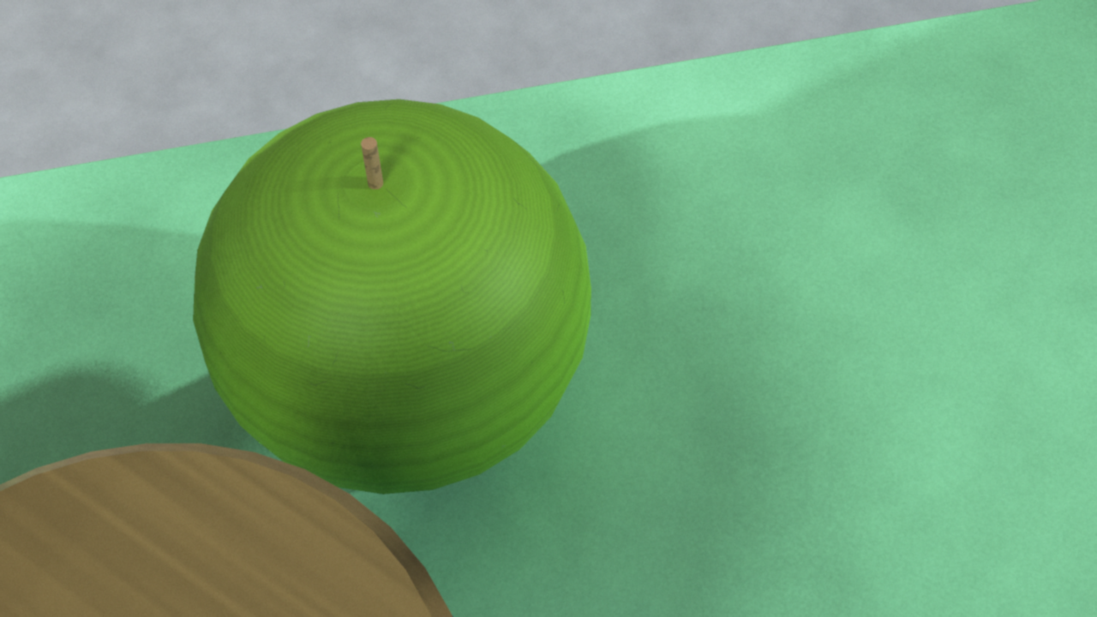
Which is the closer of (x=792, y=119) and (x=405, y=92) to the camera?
(x=792, y=119)

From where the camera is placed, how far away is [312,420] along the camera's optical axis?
260 millimetres

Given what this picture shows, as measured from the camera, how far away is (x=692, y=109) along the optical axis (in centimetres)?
35.3

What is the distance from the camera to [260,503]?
6.16 inches

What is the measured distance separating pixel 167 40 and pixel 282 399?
1362 millimetres

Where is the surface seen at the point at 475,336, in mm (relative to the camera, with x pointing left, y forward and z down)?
(12, 256, 4)

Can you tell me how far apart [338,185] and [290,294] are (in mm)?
20

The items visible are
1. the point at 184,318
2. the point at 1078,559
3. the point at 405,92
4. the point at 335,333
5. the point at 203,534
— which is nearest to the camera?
the point at 203,534

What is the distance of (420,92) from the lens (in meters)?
1.51

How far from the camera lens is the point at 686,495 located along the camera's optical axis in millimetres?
300

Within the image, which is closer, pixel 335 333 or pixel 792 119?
pixel 335 333

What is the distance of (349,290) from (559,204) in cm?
4.3

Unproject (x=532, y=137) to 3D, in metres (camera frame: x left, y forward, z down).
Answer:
(0.003, 0.349, -0.037)

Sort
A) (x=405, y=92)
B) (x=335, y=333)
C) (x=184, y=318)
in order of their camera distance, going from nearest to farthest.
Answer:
1. (x=335, y=333)
2. (x=184, y=318)
3. (x=405, y=92)

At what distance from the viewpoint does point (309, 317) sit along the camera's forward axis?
0.832 ft

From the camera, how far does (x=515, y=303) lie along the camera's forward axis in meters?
0.26

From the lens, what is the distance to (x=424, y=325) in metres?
0.25

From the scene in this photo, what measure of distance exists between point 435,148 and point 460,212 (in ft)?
0.04

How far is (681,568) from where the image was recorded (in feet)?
0.96

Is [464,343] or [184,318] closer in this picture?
[464,343]

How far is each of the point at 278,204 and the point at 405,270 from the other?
0.03 metres

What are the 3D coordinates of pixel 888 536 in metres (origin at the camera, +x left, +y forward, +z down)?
(-0.063, 0.295, 0.042)

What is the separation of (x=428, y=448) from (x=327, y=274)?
3.4 centimetres
